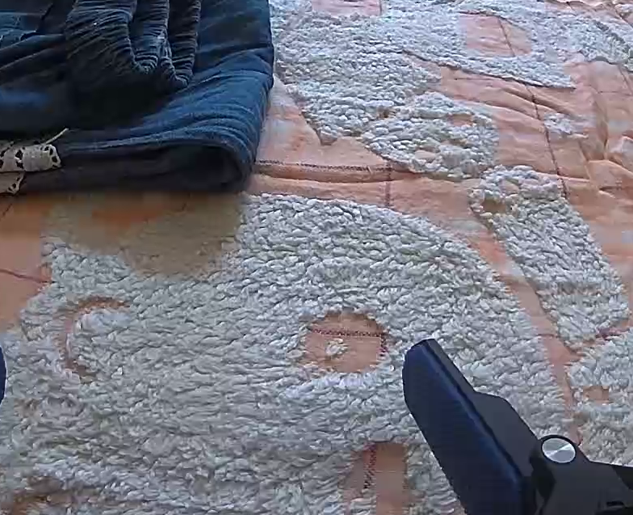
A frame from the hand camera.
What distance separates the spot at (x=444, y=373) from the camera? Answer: 10.3 cm
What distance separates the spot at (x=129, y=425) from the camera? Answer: 13.3 cm
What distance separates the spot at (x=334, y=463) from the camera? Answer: 12.8 cm
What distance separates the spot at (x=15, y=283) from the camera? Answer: 16.1 cm
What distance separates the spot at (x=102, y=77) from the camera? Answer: 19.0 cm
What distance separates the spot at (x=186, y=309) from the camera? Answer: 15.9 cm
